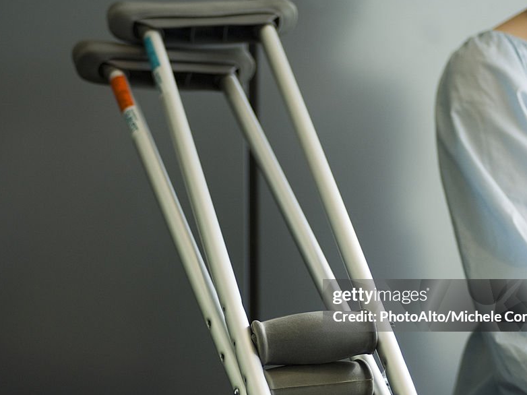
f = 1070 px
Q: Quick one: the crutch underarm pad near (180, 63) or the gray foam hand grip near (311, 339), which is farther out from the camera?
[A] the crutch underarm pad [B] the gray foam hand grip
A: A
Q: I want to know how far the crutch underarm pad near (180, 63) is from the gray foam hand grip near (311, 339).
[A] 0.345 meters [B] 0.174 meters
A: A
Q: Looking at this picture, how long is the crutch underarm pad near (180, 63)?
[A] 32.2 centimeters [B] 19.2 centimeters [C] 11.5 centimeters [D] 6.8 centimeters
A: B
